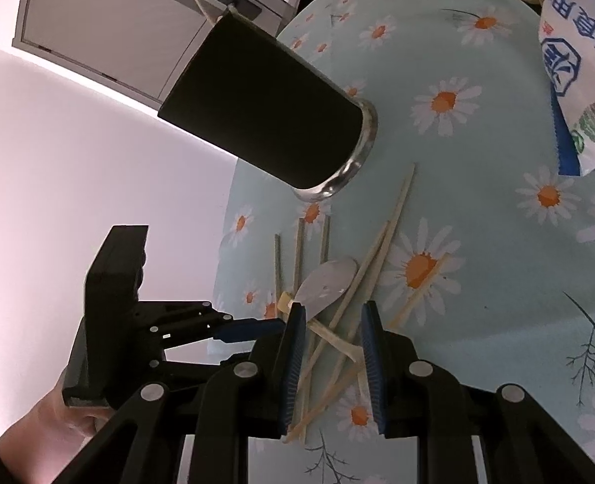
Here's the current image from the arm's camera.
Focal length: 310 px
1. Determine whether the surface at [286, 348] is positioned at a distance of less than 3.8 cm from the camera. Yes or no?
no
